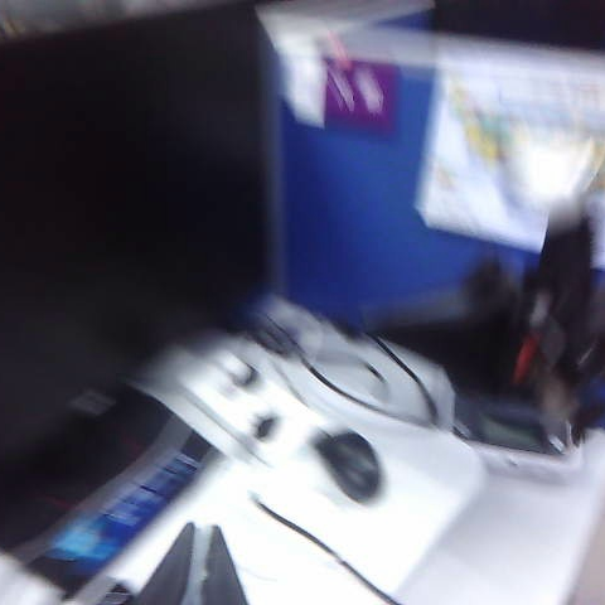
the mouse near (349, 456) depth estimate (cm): 68.0
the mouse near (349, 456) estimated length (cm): 8.7
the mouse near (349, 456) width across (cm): 5.8
